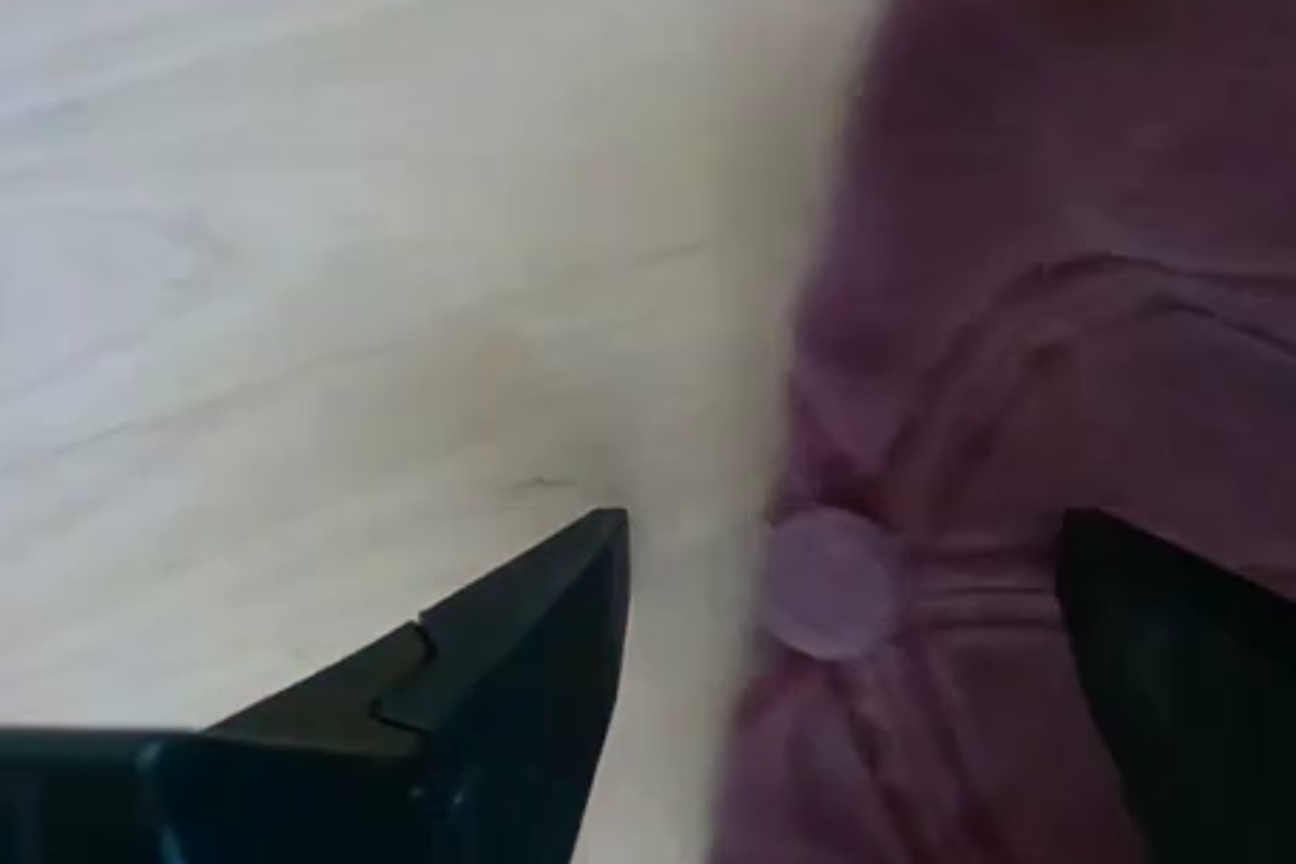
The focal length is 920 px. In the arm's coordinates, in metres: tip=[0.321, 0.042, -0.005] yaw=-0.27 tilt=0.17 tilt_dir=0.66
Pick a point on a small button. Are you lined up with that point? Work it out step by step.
Small button: pixel (828, 578)
Spot straight below the gripper: (818, 549)
Offset right in the image ~ -0.001 m
Offset up in the image ~ 0.000 m
Image right, in the arm's axes = (cos(yaw), sin(yaw)) = (cos(-0.27), sin(-0.27)) = (0.964, -0.267)
Image up, in the arm's axes = (-sin(yaw), cos(yaw)) = (0.267, 0.964)
Move = offset right * image right + offset up * image up = -0.001 * (0.964, -0.267) + 0.000 * (0.267, 0.964) = (-0.001, 0.000) m
Target = tip + move = (0.321, 0.042) + (-0.001, 0.000) = (0.320, 0.042) m
Distance to move = sqrt((-0.001)**2 + 0.000**2) = 0.001 m
Lined up (within 0.02 m)? 0.001 < 0.02, so yes
